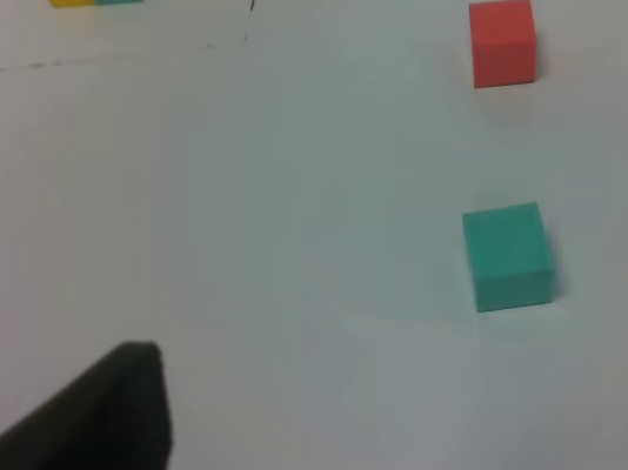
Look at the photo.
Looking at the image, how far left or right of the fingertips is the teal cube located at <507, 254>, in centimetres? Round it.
7 centimetres right
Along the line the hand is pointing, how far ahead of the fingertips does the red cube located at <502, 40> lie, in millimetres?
approx. 357 millimetres
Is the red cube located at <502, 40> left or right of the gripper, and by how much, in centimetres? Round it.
8 centimetres right
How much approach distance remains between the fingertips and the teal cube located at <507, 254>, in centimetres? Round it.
approx. 23 centimetres
